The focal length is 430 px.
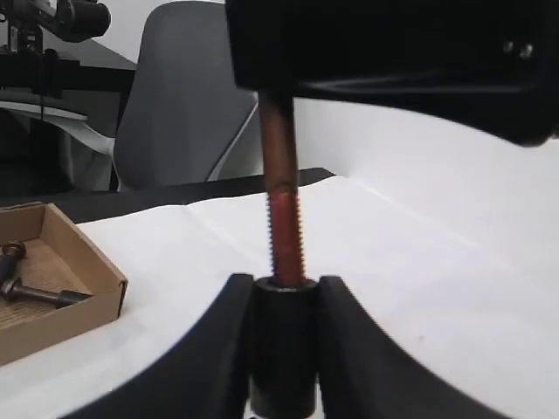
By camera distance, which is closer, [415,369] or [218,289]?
[415,369]

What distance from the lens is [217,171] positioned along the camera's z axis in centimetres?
93.5

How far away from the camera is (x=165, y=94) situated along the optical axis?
3.448ft

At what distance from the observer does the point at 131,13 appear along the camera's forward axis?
1.38 metres

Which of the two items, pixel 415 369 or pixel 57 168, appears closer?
pixel 415 369

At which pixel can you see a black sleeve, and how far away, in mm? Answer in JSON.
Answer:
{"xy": [284, 345], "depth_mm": 102}

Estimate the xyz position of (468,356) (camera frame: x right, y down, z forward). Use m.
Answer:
(0.196, 0.173, 0.453)

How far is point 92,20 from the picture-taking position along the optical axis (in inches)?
37.30

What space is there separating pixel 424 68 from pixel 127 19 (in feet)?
4.89

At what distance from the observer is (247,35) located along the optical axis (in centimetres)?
10.1

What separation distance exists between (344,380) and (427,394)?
0.055 ft

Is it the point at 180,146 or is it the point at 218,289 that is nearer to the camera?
the point at 218,289

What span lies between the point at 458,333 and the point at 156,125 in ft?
2.73

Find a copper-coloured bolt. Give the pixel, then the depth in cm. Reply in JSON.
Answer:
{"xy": [281, 201], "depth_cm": 10.8}

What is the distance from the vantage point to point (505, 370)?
0.45 metres

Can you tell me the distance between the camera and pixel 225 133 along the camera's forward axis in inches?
35.75

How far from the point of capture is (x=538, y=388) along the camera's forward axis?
43.3 centimetres

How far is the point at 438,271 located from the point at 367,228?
4.96 inches

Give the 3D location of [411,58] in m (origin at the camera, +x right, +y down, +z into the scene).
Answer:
(0.030, -0.031, 0.100)
